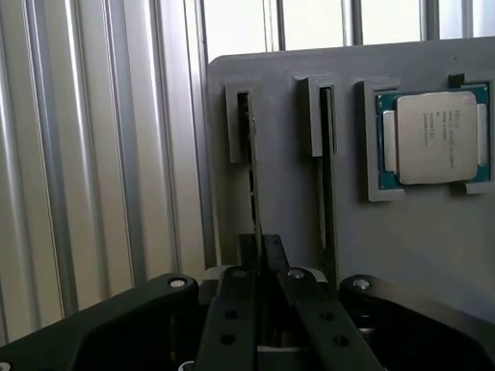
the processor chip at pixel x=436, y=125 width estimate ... 3.8 cm
